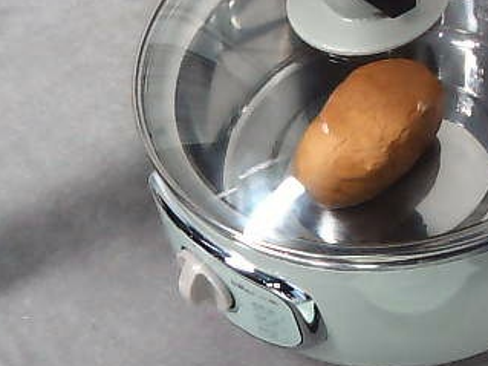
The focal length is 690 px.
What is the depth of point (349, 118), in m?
0.355
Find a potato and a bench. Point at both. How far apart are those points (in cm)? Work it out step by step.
Potato: pixel (369, 130), depth ≈ 35.2 cm
Bench: pixel (57, 195), depth ≈ 51.7 cm
Gap in the image plane ≈ 19.4 cm
Depth gap = 51.7 - 35.2 = 16.5 cm
Total distance = √(gap in the image plane² + depth gap²) = √(19.4² + 16.5²) = 25.5 cm
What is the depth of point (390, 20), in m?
0.292
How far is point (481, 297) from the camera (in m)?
0.302
